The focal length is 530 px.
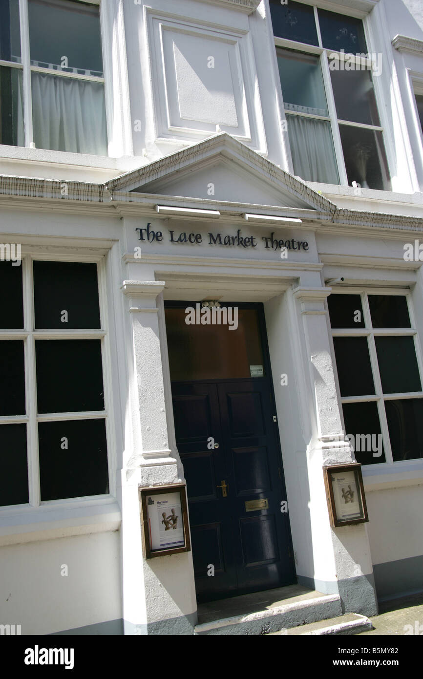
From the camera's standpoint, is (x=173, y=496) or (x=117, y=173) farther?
(x=117, y=173)

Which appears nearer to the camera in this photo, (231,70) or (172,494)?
(172,494)

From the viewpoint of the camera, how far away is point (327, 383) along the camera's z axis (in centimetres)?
587

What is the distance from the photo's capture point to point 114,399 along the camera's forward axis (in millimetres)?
5168

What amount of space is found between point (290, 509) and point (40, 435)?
2.89 m

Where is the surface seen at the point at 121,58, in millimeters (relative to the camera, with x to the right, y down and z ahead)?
(-1014, -3179, 5945)

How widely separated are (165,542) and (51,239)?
10.00ft

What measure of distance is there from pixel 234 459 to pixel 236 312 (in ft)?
5.74

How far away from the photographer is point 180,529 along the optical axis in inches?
187

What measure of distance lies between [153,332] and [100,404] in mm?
884

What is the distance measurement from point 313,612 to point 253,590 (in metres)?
0.80

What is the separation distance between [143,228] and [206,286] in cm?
93

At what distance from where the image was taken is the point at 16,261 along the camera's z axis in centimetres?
518

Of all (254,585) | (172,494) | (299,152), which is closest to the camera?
(172,494)

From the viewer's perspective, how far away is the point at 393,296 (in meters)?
7.14

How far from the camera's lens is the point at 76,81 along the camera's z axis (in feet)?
19.7

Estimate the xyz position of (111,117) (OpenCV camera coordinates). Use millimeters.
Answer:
(-1134, -2504, 5941)

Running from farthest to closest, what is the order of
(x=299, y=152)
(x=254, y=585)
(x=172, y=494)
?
(x=299, y=152) → (x=254, y=585) → (x=172, y=494)

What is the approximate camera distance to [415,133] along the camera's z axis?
7770 mm

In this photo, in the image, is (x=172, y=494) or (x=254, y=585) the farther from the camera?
(x=254, y=585)
